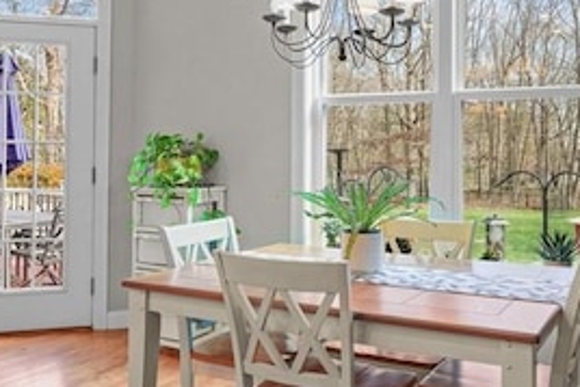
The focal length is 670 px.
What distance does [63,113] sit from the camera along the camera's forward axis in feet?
15.2

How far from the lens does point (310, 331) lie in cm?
202

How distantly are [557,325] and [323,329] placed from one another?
726 millimetres

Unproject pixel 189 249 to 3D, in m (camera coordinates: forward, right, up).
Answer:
(3.10, -0.44, -0.24)

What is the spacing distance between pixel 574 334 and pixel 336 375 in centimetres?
75

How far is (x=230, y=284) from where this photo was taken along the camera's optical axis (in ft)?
6.98

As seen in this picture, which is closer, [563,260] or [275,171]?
[563,260]

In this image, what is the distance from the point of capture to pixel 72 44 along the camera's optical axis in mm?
4620

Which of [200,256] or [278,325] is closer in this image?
[278,325]

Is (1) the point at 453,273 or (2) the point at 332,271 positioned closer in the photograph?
(2) the point at 332,271

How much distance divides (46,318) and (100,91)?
155 centimetres

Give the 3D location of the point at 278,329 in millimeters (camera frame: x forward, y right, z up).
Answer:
(2196, -29, -425)

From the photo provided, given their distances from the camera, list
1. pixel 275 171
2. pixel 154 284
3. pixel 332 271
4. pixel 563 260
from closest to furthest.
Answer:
pixel 332 271
pixel 154 284
pixel 563 260
pixel 275 171

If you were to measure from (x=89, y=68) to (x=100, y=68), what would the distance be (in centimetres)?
7

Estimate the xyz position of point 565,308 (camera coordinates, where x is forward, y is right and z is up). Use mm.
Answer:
(2011, 840, -345)

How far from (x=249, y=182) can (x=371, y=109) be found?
0.91 m

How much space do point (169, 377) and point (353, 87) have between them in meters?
1.90

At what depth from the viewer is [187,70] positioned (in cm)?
443

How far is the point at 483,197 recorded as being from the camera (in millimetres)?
3429

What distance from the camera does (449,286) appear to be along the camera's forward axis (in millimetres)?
2366

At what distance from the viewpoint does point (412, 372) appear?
7.88 ft

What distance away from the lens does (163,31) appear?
4.54 m

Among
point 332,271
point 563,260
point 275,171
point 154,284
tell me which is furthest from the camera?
point 275,171
